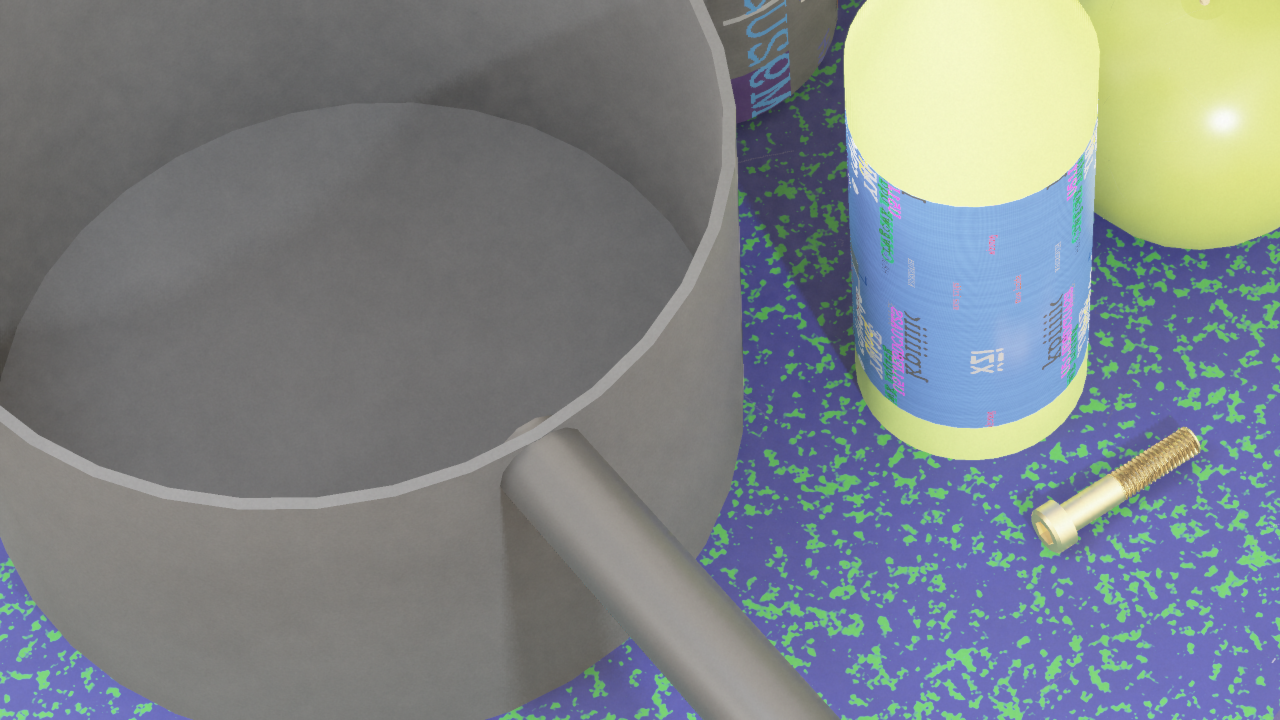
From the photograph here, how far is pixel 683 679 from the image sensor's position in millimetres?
946

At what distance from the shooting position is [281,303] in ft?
3.769

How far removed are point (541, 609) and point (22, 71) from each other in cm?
19.2

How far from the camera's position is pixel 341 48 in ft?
3.817

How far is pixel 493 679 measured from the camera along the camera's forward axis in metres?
1.068

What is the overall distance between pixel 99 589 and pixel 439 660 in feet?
0.268

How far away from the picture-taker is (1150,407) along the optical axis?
1.120 m

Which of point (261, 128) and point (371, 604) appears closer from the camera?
point (371, 604)

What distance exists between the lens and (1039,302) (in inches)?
41.86

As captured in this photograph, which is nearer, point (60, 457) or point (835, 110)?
point (60, 457)

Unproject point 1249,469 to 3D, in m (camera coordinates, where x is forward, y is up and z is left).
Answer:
(1.108, -0.027, -0.152)

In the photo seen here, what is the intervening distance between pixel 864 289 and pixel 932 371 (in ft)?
0.086

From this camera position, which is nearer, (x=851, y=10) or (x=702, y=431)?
(x=702, y=431)

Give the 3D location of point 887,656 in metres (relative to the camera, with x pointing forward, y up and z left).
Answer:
(1.086, -0.072, -0.060)

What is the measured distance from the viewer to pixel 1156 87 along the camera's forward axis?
1091 mm

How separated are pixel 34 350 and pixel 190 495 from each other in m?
0.171

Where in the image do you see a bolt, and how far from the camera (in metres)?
[1111,490], 1.096 metres

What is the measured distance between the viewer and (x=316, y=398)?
113.2 cm
